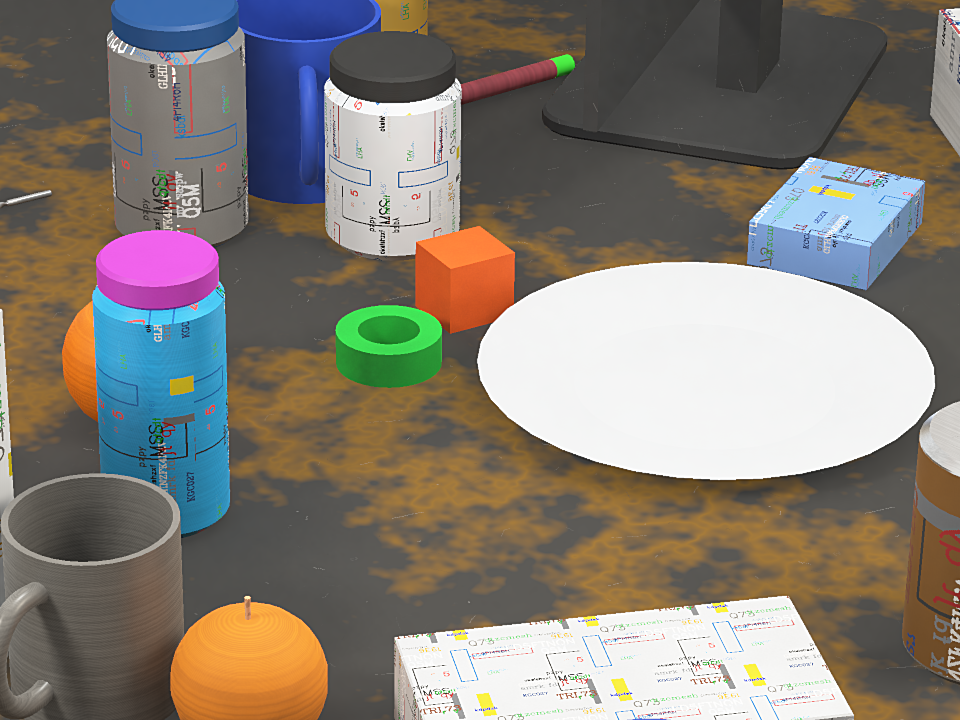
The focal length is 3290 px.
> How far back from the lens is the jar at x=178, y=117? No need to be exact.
Around 6 feet.
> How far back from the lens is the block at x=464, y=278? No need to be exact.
Around 6 feet.
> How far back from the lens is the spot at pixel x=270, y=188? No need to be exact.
Around 6 feet.
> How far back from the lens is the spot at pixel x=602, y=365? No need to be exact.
Around 6 feet.
